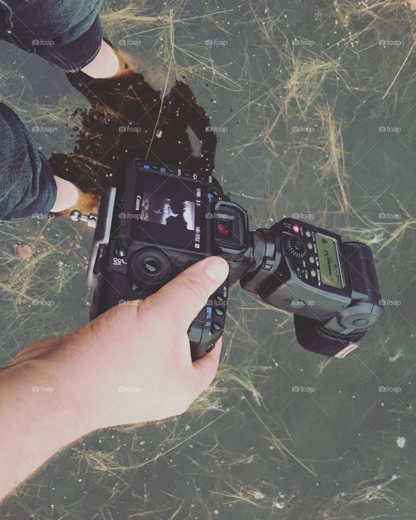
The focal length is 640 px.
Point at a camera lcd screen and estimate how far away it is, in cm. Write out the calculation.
Location: (169, 211)
Opposite edges: (140, 176), (202, 250)
Size in the image = √((202 − 140)² + (250 − 176)²) = 97 px
Actual size ≈ 7.5 cm
Depth = focal length × actual size / size in the image = 640 × 7.5 / 97 = 49.5 cm
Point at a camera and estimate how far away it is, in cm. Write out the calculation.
Location: (258, 257)
Opposite edges: (73, 213), (383, 309)
Size in the image = √((383 − 73)² + (309 − 213)²) = 325 px
Actual size ≈ 25.9 cm
Depth = focal length × actual size / size in the image = 640 × 25.9 / 325 = 51.0 cm
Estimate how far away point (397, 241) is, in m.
0.710
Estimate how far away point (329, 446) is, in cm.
68.8
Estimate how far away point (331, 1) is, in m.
0.721
